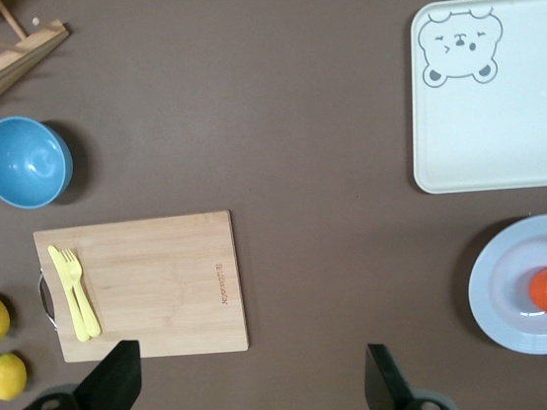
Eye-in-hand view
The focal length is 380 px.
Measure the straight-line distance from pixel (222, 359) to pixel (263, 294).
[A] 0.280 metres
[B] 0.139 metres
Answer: B
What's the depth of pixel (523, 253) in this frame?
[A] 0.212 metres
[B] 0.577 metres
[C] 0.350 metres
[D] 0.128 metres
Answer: B
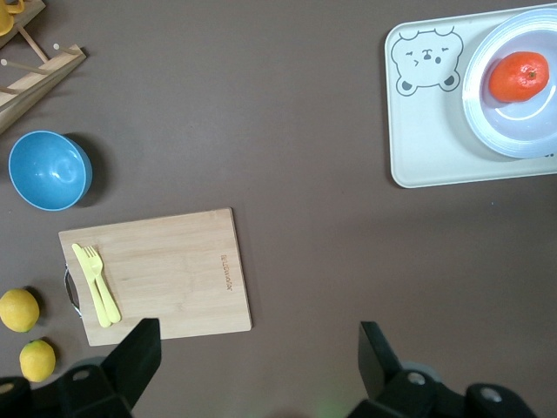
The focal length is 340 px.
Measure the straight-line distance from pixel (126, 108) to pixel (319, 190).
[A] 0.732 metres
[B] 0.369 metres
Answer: B
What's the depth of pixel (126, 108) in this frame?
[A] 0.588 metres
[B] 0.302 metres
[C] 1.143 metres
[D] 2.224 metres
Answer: A
